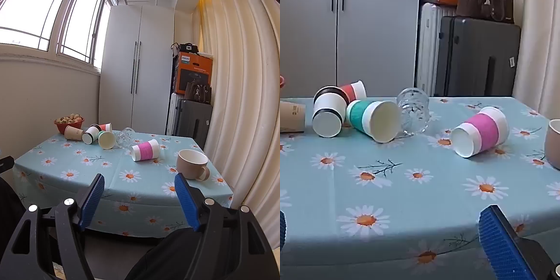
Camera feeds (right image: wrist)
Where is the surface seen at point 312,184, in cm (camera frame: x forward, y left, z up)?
(38.7, 14.6, -6.1)

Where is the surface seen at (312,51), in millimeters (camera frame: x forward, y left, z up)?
(1668, 642, 538)

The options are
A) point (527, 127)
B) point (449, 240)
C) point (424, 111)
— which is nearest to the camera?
point (449, 240)

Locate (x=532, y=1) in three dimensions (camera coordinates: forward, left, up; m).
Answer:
(1.304, -0.574, 0.674)

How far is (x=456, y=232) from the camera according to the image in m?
0.341

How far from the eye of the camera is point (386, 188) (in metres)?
0.399

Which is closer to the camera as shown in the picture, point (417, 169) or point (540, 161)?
point (417, 169)

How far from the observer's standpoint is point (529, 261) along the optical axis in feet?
0.267

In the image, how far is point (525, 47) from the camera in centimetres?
140.5

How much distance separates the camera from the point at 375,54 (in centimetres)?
178.5

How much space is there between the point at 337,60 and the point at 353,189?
59.62 inches

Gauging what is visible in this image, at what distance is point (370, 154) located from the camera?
0.482 metres

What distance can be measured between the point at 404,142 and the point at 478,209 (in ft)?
0.693

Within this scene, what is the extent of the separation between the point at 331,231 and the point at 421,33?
166.8 cm

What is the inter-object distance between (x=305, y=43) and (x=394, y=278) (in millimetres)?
1629

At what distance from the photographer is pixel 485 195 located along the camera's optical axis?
40.4cm

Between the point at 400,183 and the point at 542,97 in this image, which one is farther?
the point at 542,97

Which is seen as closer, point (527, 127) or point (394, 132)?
point (394, 132)

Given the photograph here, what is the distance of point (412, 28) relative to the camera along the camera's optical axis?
1775mm

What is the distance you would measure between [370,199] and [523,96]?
130.6cm

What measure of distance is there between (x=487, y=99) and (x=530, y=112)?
0.430 ft

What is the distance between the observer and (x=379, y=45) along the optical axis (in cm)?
176.7

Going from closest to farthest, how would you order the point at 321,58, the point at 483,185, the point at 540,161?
the point at 483,185 → the point at 540,161 → the point at 321,58
